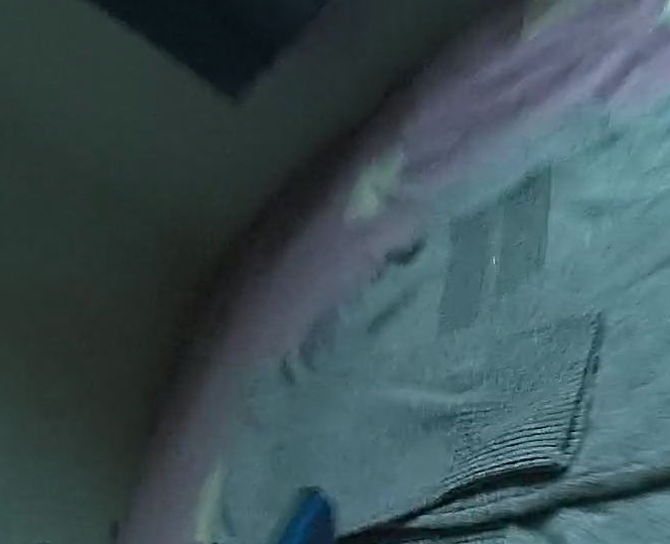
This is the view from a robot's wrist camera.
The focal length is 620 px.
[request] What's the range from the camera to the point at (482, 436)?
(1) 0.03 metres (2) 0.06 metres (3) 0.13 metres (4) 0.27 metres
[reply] (4)
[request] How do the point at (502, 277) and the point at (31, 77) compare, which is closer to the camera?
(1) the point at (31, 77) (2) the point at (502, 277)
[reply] (2)
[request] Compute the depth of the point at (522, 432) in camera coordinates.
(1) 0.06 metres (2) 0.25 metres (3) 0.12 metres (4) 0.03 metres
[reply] (2)
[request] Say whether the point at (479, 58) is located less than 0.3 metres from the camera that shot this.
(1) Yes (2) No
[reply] (2)
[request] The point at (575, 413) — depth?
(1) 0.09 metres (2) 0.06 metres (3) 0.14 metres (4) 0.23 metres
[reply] (4)
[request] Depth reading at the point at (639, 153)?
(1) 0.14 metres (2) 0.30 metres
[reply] (2)
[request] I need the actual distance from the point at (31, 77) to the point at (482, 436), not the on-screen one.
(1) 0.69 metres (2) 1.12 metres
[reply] (2)
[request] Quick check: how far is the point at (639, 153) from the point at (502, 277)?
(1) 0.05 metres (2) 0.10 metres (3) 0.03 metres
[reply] (2)
